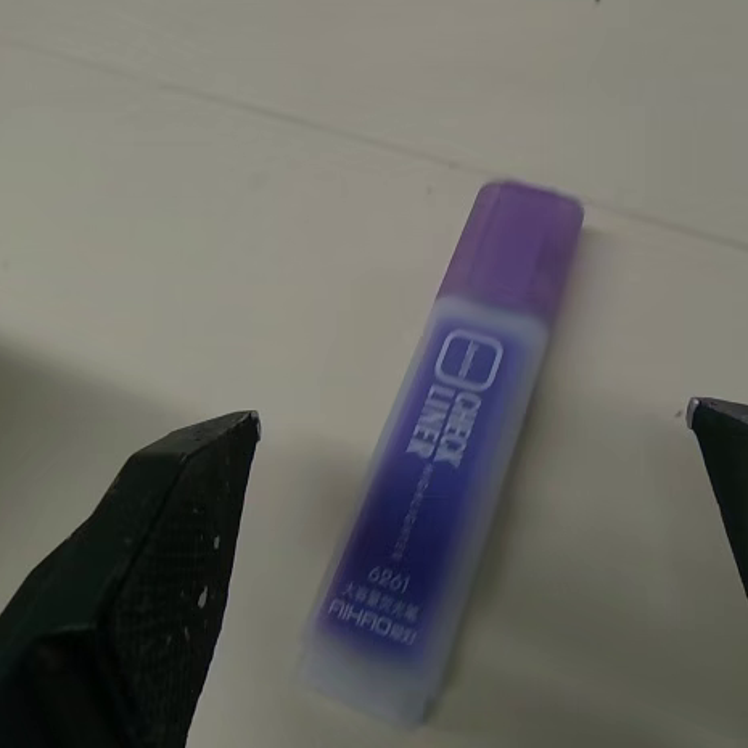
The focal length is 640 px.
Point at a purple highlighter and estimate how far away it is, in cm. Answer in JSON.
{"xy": [427, 523], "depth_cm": 11.6}
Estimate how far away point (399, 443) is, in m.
0.124
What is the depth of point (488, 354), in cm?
13.1
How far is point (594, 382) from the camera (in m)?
0.144
